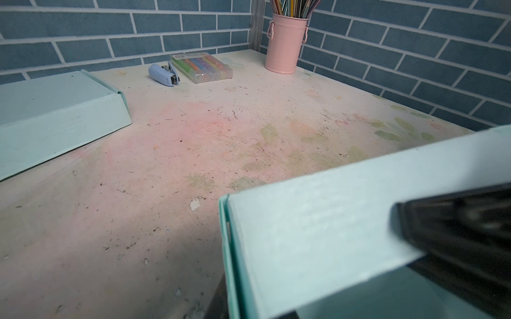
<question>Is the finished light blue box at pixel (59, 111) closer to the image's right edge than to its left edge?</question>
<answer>no</answer>
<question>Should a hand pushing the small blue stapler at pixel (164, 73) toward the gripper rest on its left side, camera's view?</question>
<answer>yes</answer>
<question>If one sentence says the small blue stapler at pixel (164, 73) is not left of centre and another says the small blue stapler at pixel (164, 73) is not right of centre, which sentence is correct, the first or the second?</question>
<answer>the second</answer>
